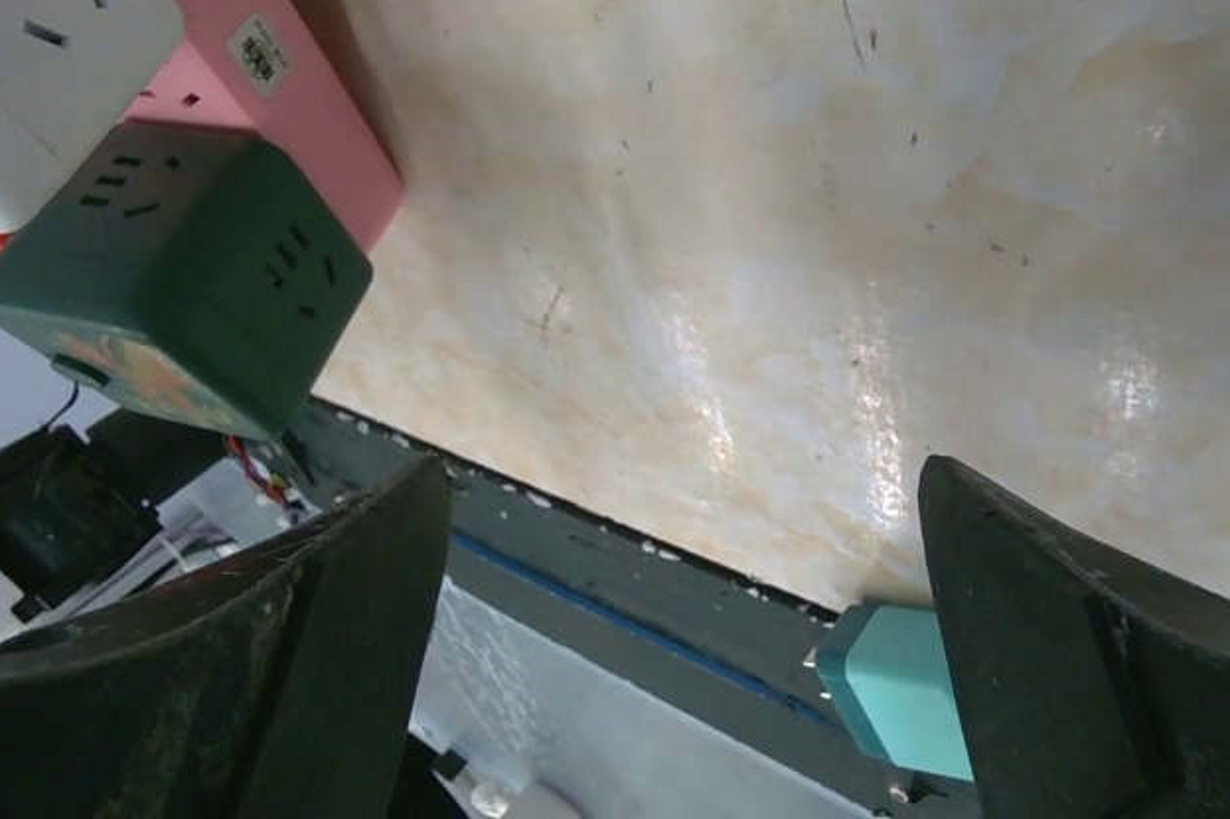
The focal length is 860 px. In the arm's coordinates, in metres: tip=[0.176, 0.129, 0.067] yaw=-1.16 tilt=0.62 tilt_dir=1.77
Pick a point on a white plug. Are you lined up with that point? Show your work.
White plug: pixel (26, 14)
Going straight down, the gripper lands at: (844, 296)
Gap right in the picture ≈ -0.119 m
Gap up in the picture ≈ 0.060 m
Picture right, in the arm's axes = (cos(yaw), sin(yaw)) = (cos(-1.16), sin(-1.16)) = (0.399, -0.917)
Picture up, in the arm's axes = (-sin(yaw), cos(yaw)) = (0.917, 0.399)
Move = gap right × picture right + gap up × picture up = -0.119 × (0.399, -0.917) + 0.060 × (0.917, 0.399) = (0.008, 0.133) m
Target = tip + move = (0.176, 0.129) + (0.008, 0.133) = (0.184, 0.262) m
Distance to move = √(0.008² + 0.133²) = 0.133 m
Lined up (within 0.02 m)? 0.133 ≥ 0.02, so no
